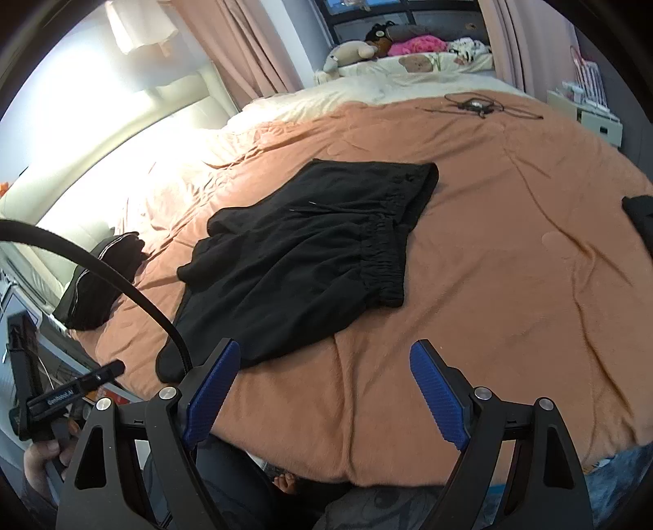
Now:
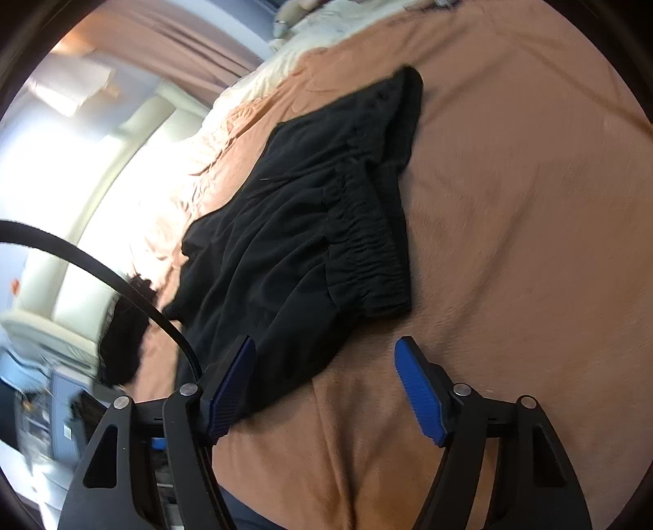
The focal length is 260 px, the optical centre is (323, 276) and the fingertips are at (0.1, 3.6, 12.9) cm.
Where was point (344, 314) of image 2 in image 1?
[371, 295]
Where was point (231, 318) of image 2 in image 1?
[267, 288]
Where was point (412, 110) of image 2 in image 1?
[426, 195]
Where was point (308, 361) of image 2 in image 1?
[341, 318]
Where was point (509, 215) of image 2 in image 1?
[463, 272]
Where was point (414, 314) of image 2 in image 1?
[404, 307]
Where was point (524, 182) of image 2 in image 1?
[476, 258]
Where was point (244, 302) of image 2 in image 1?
[282, 280]
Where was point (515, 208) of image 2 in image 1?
[467, 269]
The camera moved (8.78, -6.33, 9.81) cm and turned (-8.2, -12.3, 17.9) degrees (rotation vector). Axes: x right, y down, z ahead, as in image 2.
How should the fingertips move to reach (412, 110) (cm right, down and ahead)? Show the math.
In image 1: (426, 195)
Lens distortion: too large to triangulate
Depth by eye ≈ 22.7 cm
Right of the camera ≈ 9.6 cm
Down from the camera ≈ -18.0 cm
From the fingertips = (right, down, depth) − fingertips = (9.6, -18.0, 22.7) − (0.1, 3.6, 12.9) = (9.5, -21.6, 9.8) cm
Between the fingers? no
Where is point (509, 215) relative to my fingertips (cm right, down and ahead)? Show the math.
In image 1: (463, 272)
Lens distortion: large, but it has little effect on this depth
Without the rotation = (463, 272) rotated by (8.2, 12.3, -17.9) degrees = (534, 170)
Disparity in y = 170 − 215 = -45 px
Pixels from centre = 170 − 276 = -106 px
Depth = (focal length × move down − pixels from centre × move ahead) ÷ disparity = (260 × (-6.33) − (-106) × 9.81) ÷ (-45) = (-1645.8 − (-1039.86)) ÷ (-45) = -605.94 ÷ (-45) = 13.5 cm
Right of the camera ≈ 12.2 cm
Down from the camera ≈ -4.1 cm
From the fingertips = (right, down, depth) − fingertips = (12.2, -4.1, 13.5) − (0.1, 3.6, 12.9) = (12.1, -7.7, 0.6) cm
Between the fingers? no
